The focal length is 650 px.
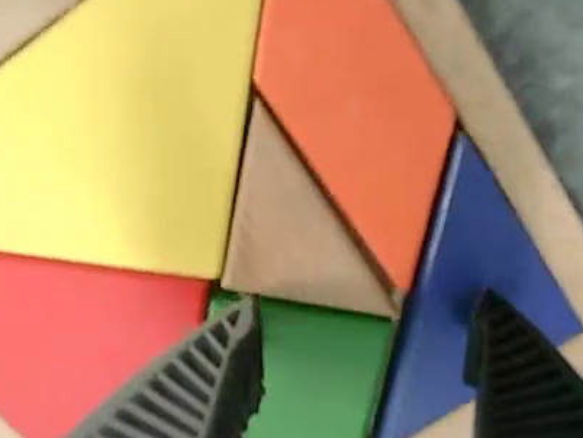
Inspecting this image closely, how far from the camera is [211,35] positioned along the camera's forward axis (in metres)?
0.10

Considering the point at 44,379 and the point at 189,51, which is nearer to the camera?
the point at 189,51

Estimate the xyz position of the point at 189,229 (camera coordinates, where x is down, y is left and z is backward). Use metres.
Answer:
(0.002, 0.017, -0.112)

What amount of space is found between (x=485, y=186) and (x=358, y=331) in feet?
0.12

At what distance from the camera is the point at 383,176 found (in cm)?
11.1

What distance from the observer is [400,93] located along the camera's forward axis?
4.16 inches

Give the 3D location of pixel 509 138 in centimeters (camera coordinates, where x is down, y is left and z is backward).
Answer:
(-1.3, -3.6, -10.6)

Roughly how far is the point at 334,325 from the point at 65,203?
5.1cm

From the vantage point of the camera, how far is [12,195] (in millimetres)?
111

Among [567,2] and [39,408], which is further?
[39,408]

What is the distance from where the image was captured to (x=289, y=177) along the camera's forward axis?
0.11 metres

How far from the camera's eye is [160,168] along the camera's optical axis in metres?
0.11

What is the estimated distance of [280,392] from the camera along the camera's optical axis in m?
0.12

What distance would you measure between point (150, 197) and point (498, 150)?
2.29 inches

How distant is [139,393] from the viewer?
0.10 meters

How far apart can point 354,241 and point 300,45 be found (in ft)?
0.11

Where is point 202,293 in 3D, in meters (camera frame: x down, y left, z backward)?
(0.013, 0.016, -0.117)

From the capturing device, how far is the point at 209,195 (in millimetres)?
110

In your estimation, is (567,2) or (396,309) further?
(396,309)

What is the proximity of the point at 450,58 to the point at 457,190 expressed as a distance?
2.2 centimetres

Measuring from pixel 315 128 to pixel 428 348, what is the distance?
0.05 metres
